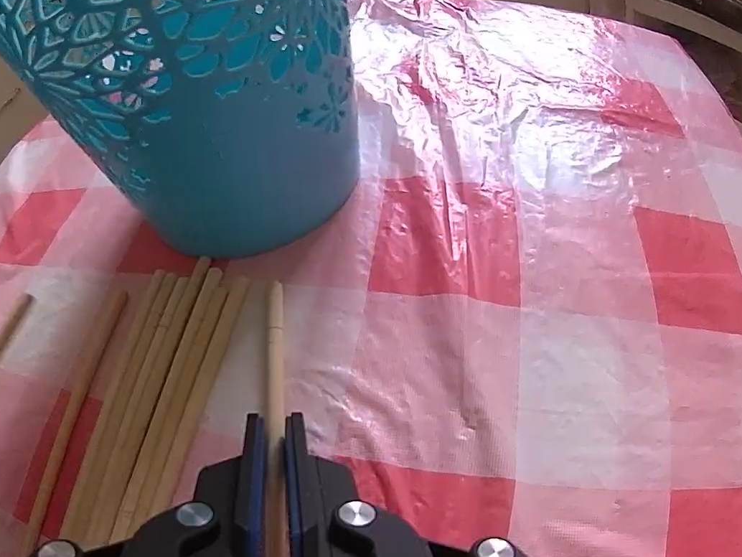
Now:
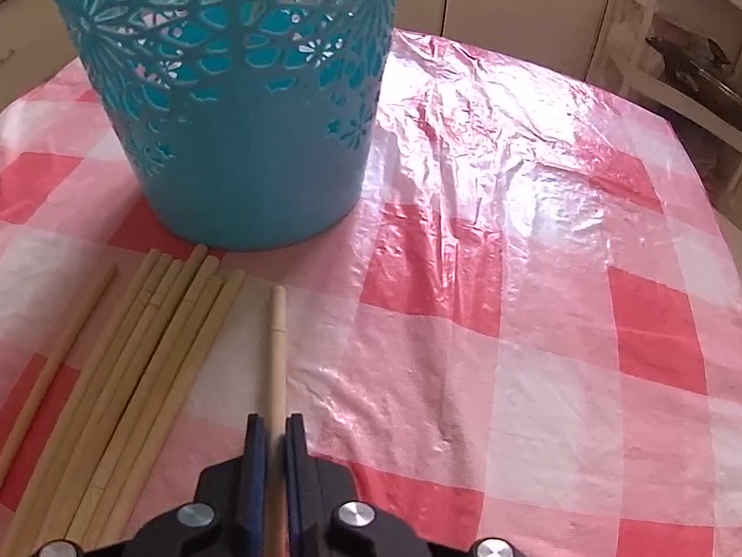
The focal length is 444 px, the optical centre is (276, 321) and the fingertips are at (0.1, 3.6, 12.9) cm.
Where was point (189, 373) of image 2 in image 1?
[202, 390]
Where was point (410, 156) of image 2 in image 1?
[406, 125]
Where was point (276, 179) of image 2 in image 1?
[255, 185]
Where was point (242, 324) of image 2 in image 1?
[249, 331]
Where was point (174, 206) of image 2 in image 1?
[170, 224]
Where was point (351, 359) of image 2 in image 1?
[364, 353]
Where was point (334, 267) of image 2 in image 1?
[340, 257]
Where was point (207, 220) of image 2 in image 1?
[204, 232]
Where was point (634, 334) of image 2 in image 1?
[670, 278]
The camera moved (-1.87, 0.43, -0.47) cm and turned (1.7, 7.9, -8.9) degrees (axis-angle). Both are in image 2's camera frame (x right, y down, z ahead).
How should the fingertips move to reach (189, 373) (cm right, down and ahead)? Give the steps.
In image 1: (202, 390)
Lens distortion: small
Corrected for the turn = (202, 390) rotated by (-1.7, -7.9, 8.9) degrees = (125, 389)
Shift in x = 125 - 189 = -64 px
Pixels from centre = 125 - 276 = -151 px
Depth = (focal length * move right - pixels from centre * move ahead) / shift = (444 * (-1.87) - (-151) * (-0.47)) / (-64) = (-830.28 - 70.97) / (-64) = -901.25 / (-64) = 14.1 cm
Right of the camera = (x - centre x) * depth / focal length = (189 - 276) * 14.1 / 444 = -2.8 cm
Down from the camera = (y - centre y) * depth / focal length = (373 - 321) * 14.1 / 444 = 1.7 cm
Offset = (right, down, depth) - fingertips = (-2.8, 1.7, 14.1) - (0.1, 3.6, 12.9) = (-2.9, -1.9, 1.2) cm
Would the fingertips close on that exact spot? no
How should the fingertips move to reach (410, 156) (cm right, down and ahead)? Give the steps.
In image 1: (406, 125)
Lens distortion: too large to triangulate
Estimated depth ≈ 20.1 cm
Right of the camera ≈ 6.6 cm
Down from the camera ≈ -8.2 cm
Offset = (right, down, depth) - fingertips = (6.6, -8.2, 20.1) - (0.1, 3.6, 12.9) = (6.5, -11.8, 7.2) cm
Would the fingertips close on that exact spot? no
